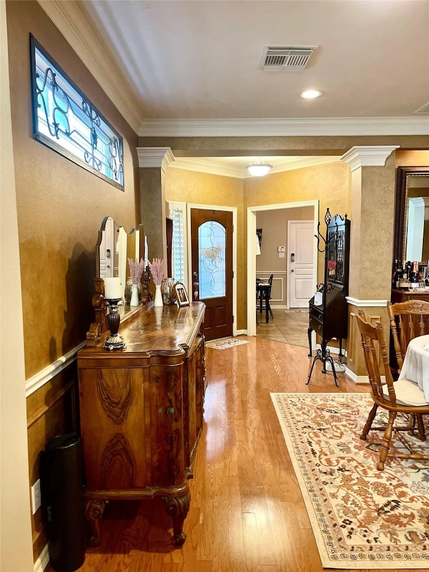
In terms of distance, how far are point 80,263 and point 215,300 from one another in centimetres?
367

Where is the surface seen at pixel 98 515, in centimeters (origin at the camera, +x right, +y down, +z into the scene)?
(-57, 113, 171)

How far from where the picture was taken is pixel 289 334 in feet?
20.4

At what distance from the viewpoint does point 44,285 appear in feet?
5.30

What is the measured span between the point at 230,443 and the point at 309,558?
1.07m

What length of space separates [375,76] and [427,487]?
2916 millimetres

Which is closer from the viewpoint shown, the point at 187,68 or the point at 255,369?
the point at 187,68

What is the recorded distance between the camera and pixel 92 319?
2244 mm

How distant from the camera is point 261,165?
16.1ft

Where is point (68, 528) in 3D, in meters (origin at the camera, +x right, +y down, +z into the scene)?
(-0.66, 1.09, 1.57)

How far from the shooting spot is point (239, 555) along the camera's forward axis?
65.6 inches

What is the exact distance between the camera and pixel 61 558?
5.17ft

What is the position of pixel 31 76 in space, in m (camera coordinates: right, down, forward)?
(-0.78, -0.89, 1.49)

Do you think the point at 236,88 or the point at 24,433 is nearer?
the point at 24,433

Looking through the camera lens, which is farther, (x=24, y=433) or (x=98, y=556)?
(x=98, y=556)

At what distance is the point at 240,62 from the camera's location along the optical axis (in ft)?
8.13

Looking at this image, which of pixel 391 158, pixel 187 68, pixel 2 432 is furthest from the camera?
pixel 391 158

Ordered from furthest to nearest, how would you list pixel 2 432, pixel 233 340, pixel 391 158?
pixel 233 340 → pixel 391 158 → pixel 2 432

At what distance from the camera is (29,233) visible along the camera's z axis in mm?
1476

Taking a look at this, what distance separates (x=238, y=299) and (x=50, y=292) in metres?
4.41

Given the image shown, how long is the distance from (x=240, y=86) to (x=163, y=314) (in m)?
1.94

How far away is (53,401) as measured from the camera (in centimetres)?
168

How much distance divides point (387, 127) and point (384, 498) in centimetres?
341
